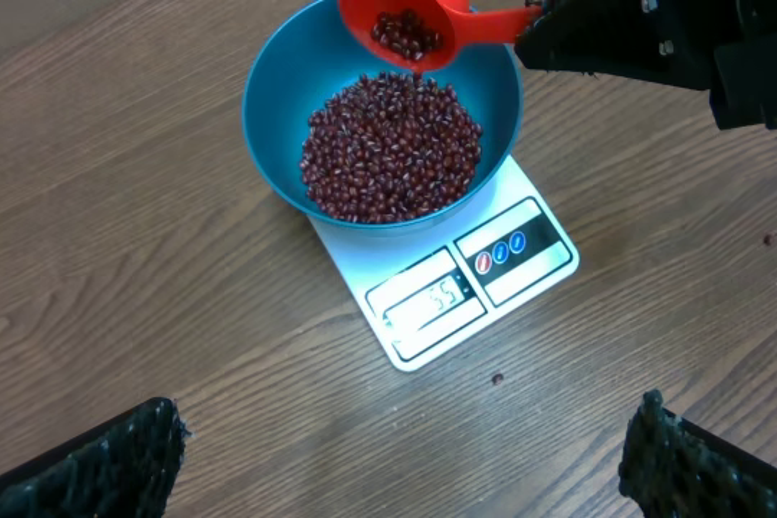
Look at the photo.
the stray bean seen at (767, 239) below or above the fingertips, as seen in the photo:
Above
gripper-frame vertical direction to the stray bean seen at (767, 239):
Down
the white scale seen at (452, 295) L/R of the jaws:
Right
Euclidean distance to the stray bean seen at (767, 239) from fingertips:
36.5 cm
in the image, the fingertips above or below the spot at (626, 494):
Above
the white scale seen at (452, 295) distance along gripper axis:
21.0 cm
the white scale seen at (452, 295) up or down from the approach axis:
Down
